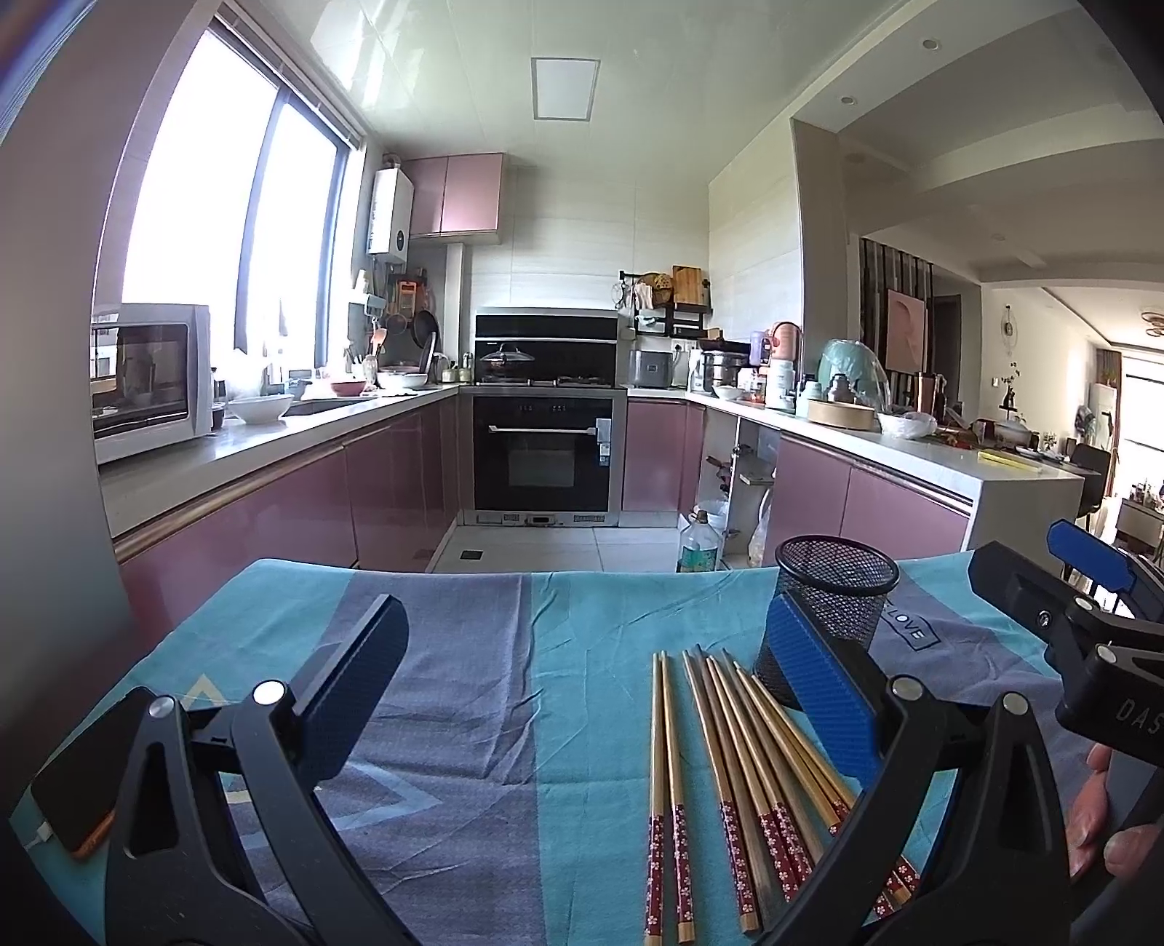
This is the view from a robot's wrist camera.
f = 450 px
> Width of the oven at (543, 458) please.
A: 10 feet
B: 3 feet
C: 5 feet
B
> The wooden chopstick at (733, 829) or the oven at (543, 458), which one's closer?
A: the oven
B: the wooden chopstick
B
